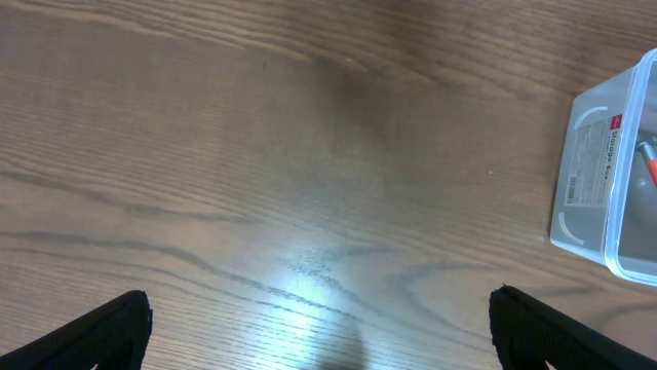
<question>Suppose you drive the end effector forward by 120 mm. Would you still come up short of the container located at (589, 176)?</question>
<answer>yes</answer>
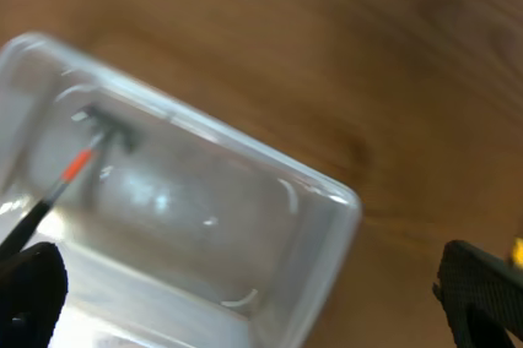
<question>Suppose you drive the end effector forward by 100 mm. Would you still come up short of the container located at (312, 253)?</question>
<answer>yes</answer>
